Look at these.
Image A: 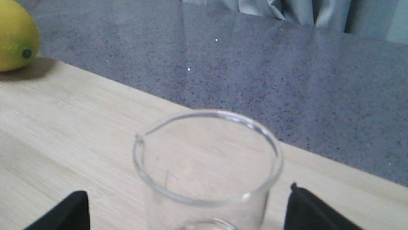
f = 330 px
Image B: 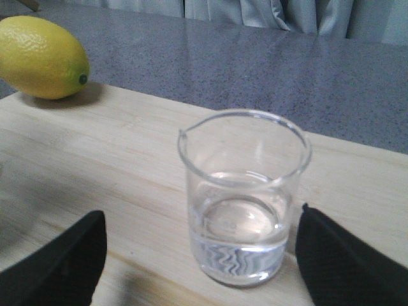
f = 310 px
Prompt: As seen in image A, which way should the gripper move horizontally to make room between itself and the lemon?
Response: right

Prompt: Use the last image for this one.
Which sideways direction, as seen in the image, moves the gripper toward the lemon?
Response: left

